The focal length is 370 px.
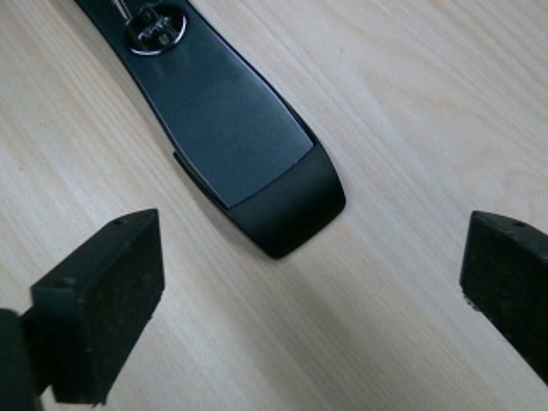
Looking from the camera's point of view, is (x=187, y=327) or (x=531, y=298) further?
(x=187, y=327)

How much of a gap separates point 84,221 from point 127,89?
2.42 inches

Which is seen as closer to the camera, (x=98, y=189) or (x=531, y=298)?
(x=531, y=298)

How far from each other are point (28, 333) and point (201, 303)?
8.6 centimetres

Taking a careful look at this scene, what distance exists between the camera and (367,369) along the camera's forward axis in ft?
0.459

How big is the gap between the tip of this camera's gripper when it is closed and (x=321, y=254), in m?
0.040

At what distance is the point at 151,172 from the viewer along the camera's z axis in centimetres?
15.9

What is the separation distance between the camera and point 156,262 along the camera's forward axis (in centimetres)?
9.2

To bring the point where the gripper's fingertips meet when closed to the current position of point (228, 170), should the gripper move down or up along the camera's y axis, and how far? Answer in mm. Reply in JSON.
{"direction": "up", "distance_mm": 22}

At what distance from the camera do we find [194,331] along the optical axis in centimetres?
14.5

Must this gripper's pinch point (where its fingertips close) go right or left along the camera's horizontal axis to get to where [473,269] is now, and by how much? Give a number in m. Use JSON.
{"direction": "right", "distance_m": 0.035}

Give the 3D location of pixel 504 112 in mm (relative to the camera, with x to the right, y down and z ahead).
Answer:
(100, -41, 159)

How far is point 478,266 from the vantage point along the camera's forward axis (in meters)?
0.083

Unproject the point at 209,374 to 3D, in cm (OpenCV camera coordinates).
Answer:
(-2.4, 6.4, 14.1)

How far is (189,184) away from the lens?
0.517ft

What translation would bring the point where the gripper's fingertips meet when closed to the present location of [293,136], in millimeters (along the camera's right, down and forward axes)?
(-3, -35, 32)

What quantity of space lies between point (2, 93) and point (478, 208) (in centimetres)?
21.5

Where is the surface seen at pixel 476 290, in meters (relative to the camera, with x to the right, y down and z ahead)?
(0.046, 0.019, 0.084)

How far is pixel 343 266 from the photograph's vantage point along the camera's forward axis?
0.148 m

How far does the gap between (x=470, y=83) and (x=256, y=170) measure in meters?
0.104

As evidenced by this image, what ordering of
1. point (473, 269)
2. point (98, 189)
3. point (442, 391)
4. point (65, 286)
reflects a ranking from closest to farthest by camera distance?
point (65, 286) → point (473, 269) → point (442, 391) → point (98, 189)

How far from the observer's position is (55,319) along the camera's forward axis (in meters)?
0.063

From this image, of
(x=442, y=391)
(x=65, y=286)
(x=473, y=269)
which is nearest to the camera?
(x=65, y=286)

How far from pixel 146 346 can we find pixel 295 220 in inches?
2.98

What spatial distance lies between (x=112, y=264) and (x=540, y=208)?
16.1 cm

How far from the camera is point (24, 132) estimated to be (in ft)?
0.541

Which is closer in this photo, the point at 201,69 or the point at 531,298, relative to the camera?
the point at 531,298
